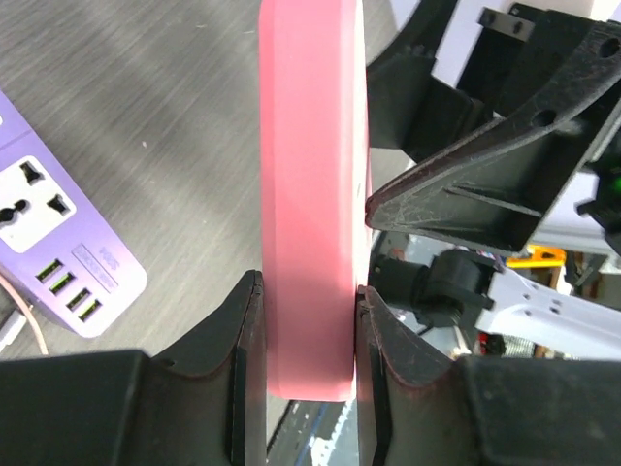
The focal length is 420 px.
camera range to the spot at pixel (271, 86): 11.9 centimetres
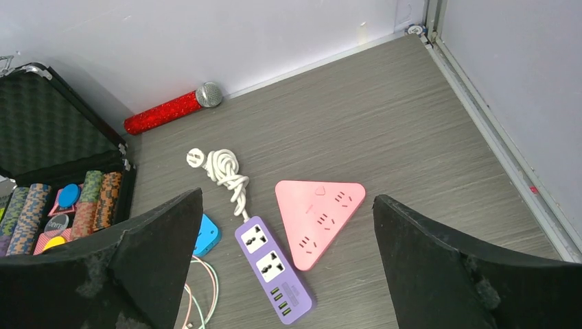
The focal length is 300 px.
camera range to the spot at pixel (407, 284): 10.5 centimetres
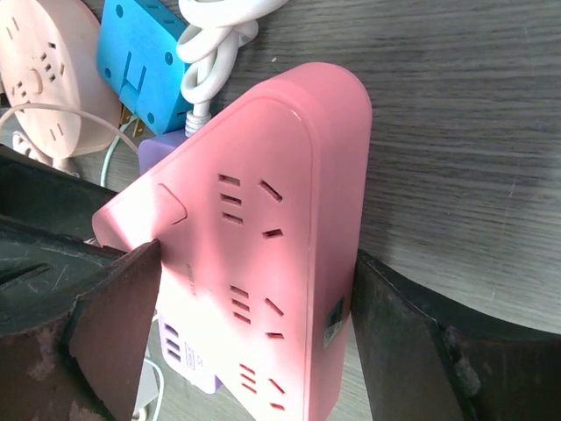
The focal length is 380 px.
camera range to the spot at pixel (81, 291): 9.2 centimetres
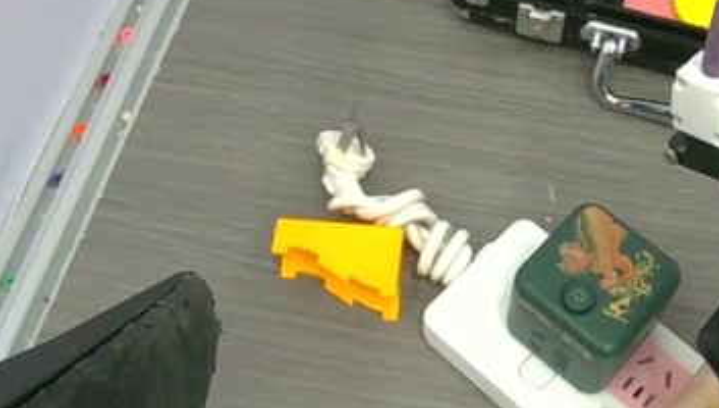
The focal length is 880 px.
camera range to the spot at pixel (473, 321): 42.4 centimetres
